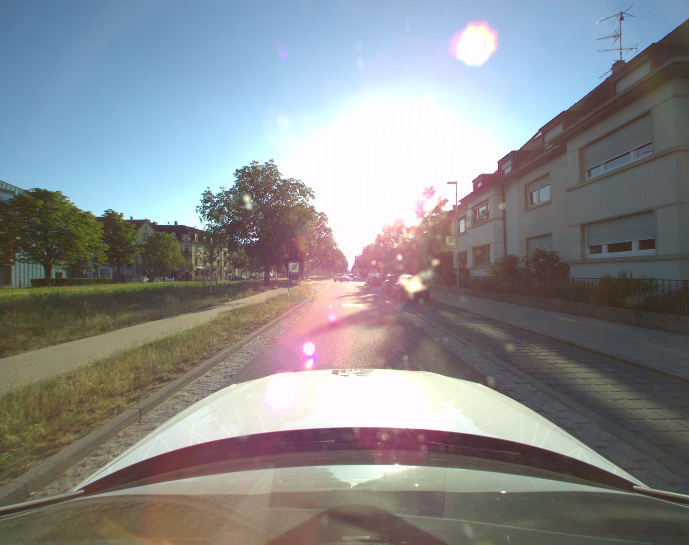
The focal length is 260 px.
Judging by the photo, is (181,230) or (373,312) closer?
(373,312)

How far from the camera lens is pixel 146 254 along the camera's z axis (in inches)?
1651

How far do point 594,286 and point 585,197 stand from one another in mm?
4686

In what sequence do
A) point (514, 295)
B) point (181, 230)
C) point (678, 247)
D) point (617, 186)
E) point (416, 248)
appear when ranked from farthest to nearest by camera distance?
point (181, 230) > point (416, 248) > point (514, 295) > point (617, 186) > point (678, 247)

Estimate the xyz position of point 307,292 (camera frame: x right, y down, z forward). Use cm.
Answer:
(-303, 157, 1885)

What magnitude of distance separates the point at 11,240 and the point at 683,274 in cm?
4508

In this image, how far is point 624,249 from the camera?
32.9 feet

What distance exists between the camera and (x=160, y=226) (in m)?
76.7

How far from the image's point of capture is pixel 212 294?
14954mm

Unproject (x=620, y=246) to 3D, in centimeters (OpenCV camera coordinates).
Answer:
(1167, -105, 1112)

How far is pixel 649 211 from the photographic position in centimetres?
810

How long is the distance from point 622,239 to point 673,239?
5.00 ft

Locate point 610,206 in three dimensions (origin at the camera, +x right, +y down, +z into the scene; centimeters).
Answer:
(930, -227, 919)

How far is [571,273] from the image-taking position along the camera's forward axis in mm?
10899

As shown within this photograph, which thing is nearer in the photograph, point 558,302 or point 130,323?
point 130,323

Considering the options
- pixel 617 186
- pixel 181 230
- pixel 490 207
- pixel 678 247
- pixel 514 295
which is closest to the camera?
pixel 678 247

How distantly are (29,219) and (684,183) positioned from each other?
45.4 meters

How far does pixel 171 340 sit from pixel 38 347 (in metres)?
2.44

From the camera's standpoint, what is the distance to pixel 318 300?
15.5 m

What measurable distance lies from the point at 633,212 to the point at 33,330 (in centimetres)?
1675

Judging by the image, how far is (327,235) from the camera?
4716 centimetres

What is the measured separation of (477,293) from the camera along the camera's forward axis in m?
14.4

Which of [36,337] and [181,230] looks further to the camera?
[181,230]
